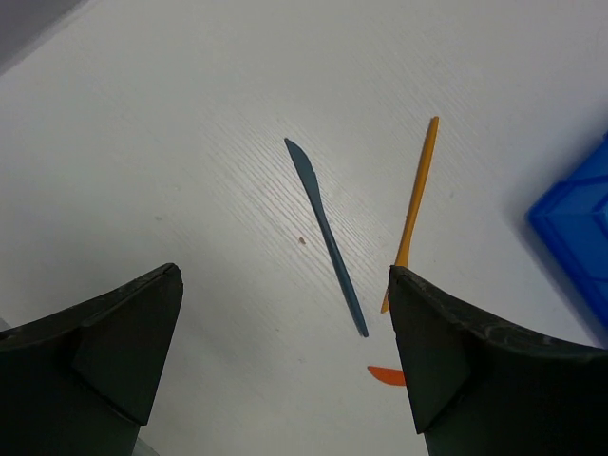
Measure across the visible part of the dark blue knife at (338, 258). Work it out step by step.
Actual span ≈ 18.2 cm
Edges: (294, 142), (368, 335)
Apparent span = √((368 - 294)² + (335 - 142)²) = 207 px
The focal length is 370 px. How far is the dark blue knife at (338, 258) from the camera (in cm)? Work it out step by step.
Depth = focal length × actual span / apparent span = 370 × 18.2 / 207 = 32.5 cm
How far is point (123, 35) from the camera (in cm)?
29.6
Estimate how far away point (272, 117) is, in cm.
32.0
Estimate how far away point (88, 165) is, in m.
0.291
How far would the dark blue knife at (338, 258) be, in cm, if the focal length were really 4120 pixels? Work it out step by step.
Depth = focal length × actual span / apparent span = 4120 × 18.2 / 207 = 362.2 cm
